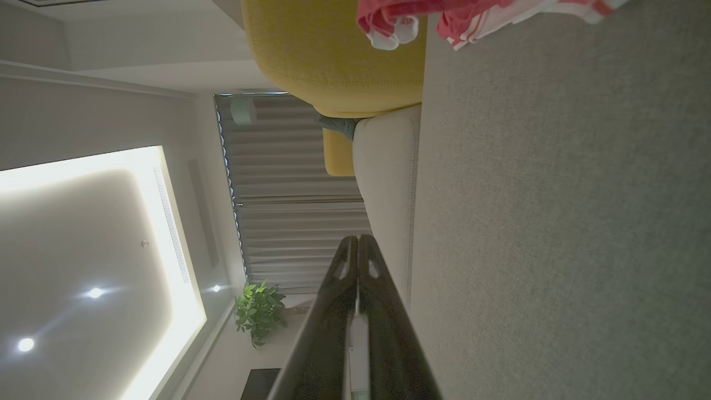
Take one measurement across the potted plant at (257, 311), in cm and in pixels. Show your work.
Real size ≈ 72.0 cm
Endpoints: (237, 328), (279, 293)
Apparent size = √((279 - 237)² + (328 - 293)²) = 55 px
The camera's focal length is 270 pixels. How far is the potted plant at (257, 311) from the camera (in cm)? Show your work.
Depth = focal length · real size / apparent size = 270 · 72.0 / 55 = 353.5 cm
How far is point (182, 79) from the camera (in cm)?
226.1
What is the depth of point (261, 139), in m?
3.732
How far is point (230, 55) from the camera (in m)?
1.649
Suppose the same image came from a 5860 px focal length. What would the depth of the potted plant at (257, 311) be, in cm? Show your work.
Depth = focal length · real size / apparent size = 5860 · 72.0 / 55 = 7671.3 cm
